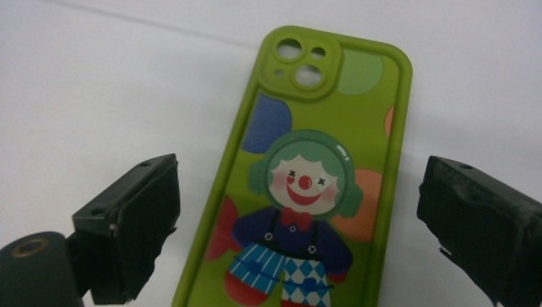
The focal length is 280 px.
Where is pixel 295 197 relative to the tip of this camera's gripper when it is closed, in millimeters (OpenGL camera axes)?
(2, -10, -7)

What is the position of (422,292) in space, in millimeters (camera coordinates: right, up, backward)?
(64, -58, -115)

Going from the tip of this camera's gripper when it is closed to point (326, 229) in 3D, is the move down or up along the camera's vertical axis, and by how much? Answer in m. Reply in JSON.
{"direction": "down", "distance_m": 0.023}

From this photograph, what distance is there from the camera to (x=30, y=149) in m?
0.145

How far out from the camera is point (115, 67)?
0.514 feet

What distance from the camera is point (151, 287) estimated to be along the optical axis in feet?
0.396

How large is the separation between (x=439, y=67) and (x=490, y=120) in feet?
0.120

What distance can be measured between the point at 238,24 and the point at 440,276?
162 mm

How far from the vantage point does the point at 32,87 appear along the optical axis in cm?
15.6

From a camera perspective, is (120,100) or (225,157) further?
(120,100)

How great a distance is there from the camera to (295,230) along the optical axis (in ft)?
0.377

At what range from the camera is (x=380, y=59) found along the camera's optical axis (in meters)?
0.137

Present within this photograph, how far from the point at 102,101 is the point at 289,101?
0.102m

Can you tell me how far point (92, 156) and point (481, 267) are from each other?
163mm

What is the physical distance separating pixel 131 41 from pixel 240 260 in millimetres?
138

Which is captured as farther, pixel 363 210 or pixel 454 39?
pixel 454 39

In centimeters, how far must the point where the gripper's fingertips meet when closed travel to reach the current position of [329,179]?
1.9

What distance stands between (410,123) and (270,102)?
7.0cm

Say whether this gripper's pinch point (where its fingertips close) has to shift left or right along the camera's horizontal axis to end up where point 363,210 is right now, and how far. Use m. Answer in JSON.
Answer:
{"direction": "right", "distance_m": 0.030}

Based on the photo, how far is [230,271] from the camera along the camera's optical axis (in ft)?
0.366

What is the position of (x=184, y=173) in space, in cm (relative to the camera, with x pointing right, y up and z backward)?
(-4.2, -0.9, -13.6)

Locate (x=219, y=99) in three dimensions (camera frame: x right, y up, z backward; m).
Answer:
(-0.027, 0.029, -0.147)

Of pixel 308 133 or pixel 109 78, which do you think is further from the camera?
pixel 109 78

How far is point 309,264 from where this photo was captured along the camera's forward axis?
0.111m

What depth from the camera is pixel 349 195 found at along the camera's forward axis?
0.118m
